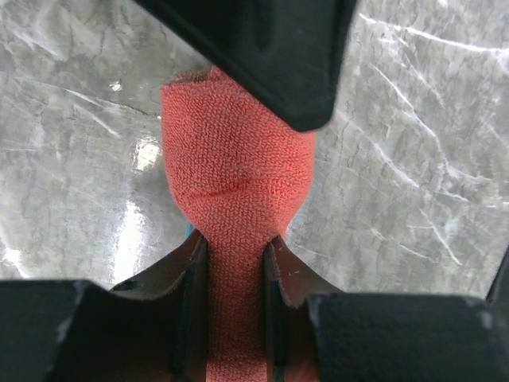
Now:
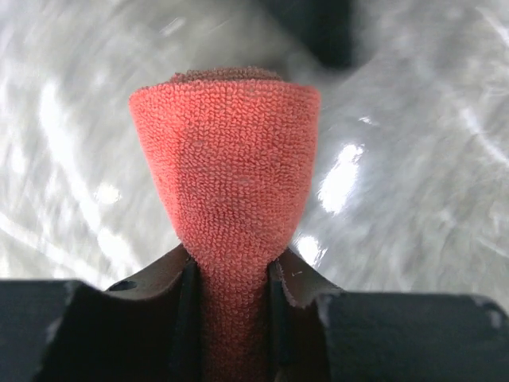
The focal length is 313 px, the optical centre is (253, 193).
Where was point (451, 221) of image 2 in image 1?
[380, 235]
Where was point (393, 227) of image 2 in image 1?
[336, 247]
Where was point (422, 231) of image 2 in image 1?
[359, 247]
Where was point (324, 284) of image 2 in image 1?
on the gripper
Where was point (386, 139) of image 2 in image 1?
[320, 173]
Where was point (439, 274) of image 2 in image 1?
[377, 282]
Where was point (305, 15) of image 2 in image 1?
moved
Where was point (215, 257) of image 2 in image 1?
moved
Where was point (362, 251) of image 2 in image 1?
hidden
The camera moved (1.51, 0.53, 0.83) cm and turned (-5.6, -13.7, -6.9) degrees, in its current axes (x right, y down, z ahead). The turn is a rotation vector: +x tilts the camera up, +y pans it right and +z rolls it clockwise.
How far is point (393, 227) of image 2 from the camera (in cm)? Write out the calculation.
In image 1: (336, 247)
Lens distortion: small
Corrected for the turn = (336, 247) rotated by (5.6, 13.7, 6.9) degrees = (415, 235)
Shift in x = 415 − 393 = 22 px
Pixels from centre = 415 − 253 = 162 px
Depth = (focal length × move right − pixels from centre × move ahead) / shift = (313 × 1.51 − 162 × 0.83) / 22 = (472.63 − 134.46) / 22 = 338.17 / 22 = 15.4 cm
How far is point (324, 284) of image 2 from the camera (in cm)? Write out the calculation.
In image 1: it moves with the camera, so can't triangulate
Depth ≈ 7.9 cm
